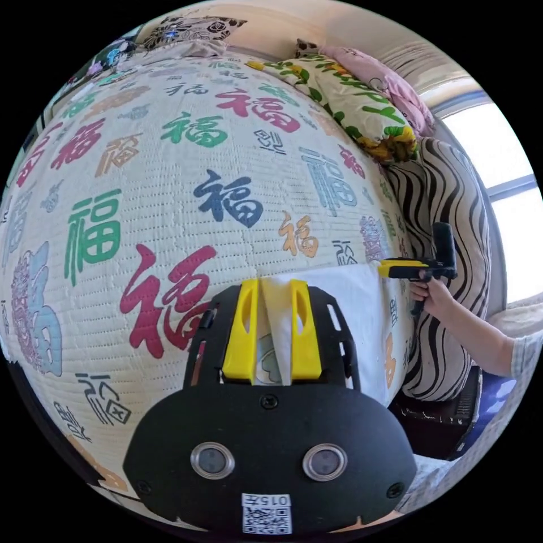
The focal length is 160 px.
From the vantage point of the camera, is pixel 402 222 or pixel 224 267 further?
pixel 402 222

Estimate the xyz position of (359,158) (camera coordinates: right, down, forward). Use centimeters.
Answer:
(28.9, -39.7, 39.5)

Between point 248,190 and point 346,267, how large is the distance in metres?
0.178

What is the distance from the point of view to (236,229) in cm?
16.1

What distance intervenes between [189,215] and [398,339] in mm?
503

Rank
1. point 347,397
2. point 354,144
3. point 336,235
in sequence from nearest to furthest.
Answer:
point 347,397 < point 336,235 < point 354,144

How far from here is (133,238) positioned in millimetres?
113

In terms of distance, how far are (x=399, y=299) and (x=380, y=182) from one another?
0.436m

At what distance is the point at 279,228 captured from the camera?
18.6cm

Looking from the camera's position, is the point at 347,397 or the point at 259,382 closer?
the point at 347,397

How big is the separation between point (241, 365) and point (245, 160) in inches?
9.03

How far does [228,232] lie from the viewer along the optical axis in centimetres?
15.6

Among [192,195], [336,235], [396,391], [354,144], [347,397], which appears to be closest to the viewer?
[347,397]

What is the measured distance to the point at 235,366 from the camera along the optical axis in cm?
6.3

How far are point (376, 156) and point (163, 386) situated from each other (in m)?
0.939

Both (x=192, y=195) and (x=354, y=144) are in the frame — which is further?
(x=354, y=144)

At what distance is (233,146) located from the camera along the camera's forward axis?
6.87 inches

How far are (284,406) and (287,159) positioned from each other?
0.968ft

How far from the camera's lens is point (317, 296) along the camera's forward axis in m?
0.103

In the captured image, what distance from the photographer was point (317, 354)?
0.223 ft

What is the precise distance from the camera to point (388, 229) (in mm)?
380

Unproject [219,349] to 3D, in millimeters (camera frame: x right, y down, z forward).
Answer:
(-26, 35, 70)

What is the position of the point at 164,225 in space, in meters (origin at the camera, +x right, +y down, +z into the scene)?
(-0.106, -0.050, 0.128)
